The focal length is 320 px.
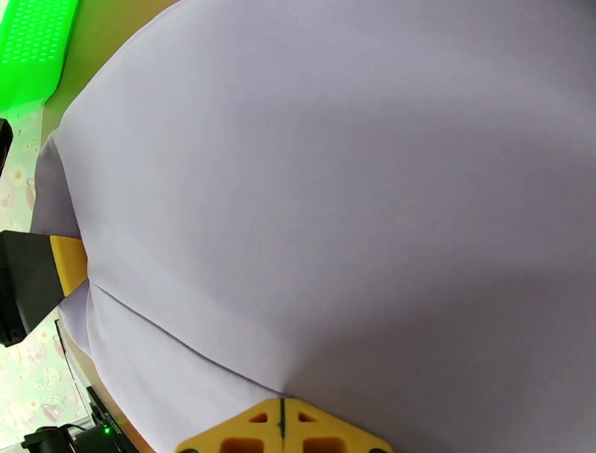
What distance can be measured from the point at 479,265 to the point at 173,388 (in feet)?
0.449

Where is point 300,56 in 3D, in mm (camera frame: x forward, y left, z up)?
(68, -3, 48)

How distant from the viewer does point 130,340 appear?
0.152 metres

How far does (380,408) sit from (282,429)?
0.026 metres

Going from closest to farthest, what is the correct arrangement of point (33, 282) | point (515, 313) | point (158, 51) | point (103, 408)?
point (515, 313) < point (158, 51) < point (33, 282) < point (103, 408)

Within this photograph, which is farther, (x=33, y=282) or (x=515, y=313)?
(x=33, y=282)

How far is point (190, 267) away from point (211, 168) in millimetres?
37

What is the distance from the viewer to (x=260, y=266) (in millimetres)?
88

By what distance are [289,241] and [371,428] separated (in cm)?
5.7

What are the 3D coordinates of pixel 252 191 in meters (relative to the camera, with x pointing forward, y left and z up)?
(0.085, 0.010, 0.015)

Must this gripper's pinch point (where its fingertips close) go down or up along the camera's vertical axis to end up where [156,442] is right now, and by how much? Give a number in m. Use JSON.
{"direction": "down", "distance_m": 0.074}

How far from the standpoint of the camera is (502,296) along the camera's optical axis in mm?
51

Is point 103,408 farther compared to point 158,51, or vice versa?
point 103,408

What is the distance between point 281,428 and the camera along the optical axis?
0.070 metres

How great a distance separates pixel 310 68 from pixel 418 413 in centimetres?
9.0

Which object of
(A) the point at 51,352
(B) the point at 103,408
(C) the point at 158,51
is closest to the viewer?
(C) the point at 158,51

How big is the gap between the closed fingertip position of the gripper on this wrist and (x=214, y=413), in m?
0.046

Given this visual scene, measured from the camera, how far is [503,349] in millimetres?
51

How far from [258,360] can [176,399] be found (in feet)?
0.220

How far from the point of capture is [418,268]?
0.062 meters

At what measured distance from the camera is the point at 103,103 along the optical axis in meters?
0.134

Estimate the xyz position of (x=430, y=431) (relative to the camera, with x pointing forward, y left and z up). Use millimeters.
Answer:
(64, -37, -48)

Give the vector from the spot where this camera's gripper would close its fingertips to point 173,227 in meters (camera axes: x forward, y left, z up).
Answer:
(0.021, 0.045, 0.056)

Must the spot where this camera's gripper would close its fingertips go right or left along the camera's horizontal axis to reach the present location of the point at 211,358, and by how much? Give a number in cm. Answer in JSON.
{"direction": "left", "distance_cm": 3.2}

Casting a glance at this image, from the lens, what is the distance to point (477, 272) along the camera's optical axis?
0.177 feet

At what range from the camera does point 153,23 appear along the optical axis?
0.103 m

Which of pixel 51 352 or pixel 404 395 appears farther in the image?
pixel 51 352
